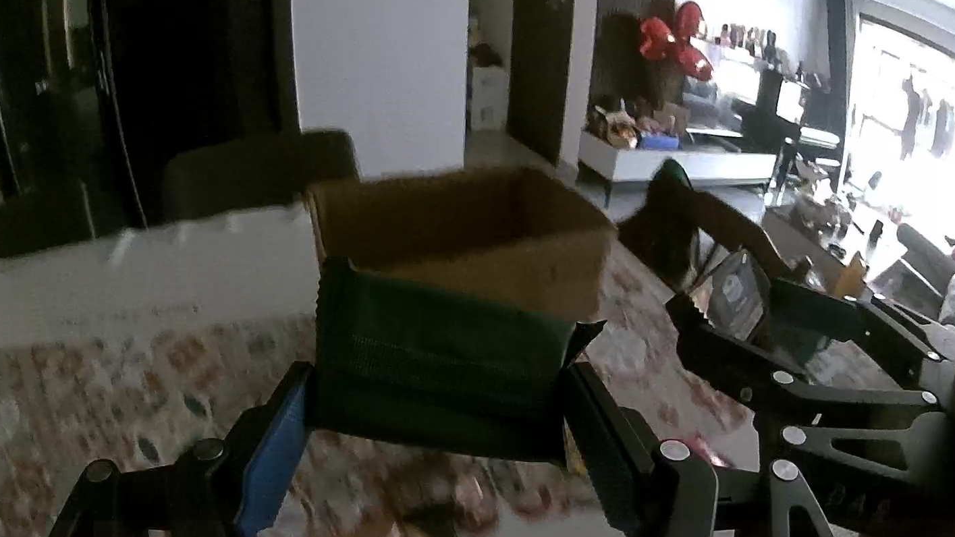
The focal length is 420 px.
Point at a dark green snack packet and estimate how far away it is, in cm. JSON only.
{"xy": [439, 356], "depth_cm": 11.1}
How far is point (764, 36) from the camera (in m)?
2.322
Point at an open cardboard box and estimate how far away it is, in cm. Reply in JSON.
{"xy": [466, 228], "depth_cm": 44.1}
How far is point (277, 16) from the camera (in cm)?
108.2
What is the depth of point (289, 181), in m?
0.692
